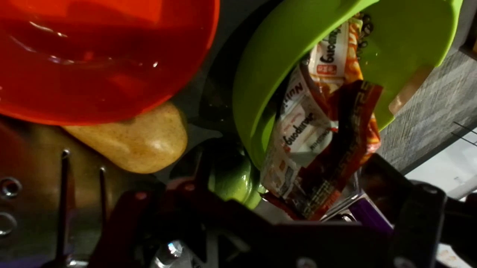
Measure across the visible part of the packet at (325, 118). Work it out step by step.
Real span ≈ 5.4 cm
Opposite edges: (281, 104), (378, 135)
Apparent span = √((378 - 281)² + (135 - 104)²) = 102 px
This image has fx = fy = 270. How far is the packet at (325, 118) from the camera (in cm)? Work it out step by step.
Distance = focal length × real span / apparent span = 270 × 5.4 / 102 = 14.3 cm
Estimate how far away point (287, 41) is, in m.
0.162
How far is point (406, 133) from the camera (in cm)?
350.9
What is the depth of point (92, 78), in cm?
18.5
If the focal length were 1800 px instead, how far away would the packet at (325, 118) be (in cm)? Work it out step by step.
Distance = focal length × real span / apparent span = 1800 × 5.4 / 102 = 95.3 cm
